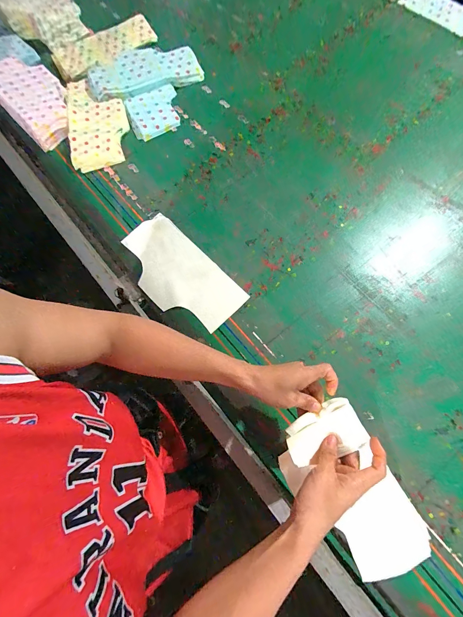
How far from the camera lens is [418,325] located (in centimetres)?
54.4

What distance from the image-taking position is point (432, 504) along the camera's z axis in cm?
45.7

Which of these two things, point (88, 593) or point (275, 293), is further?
point (275, 293)

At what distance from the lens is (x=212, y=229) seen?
646mm

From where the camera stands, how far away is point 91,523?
10.75 inches

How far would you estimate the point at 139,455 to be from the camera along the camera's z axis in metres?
0.404

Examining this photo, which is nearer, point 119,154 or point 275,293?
point 275,293

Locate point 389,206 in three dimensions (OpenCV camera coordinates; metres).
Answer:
(0.356, -0.229, 0.627)

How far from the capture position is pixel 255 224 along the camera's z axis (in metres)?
0.635

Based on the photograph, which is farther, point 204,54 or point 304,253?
point 204,54

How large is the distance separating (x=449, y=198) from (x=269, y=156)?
0.421m

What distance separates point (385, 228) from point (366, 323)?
8.98 inches

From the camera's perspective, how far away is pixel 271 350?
0.550 m

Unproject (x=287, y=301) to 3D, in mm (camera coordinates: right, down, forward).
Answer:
(116, -14, 580)

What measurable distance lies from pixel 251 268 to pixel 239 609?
0.517m

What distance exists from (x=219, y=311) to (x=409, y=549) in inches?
19.57

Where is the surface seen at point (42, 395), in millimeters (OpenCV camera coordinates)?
(-168, 78, 247)

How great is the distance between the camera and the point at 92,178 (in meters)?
0.695

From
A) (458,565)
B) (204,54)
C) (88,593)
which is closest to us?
(88,593)

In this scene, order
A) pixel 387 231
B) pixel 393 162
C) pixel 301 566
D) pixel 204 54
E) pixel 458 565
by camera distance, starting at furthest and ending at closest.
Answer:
pixel 204 54 > pixel 393 162 > pixel 387 231 > pixel 458 565 > pixel 301 566

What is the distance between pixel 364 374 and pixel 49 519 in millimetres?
501

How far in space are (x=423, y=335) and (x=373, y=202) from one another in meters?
0.315

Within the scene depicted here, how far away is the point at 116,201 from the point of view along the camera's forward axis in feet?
2.168
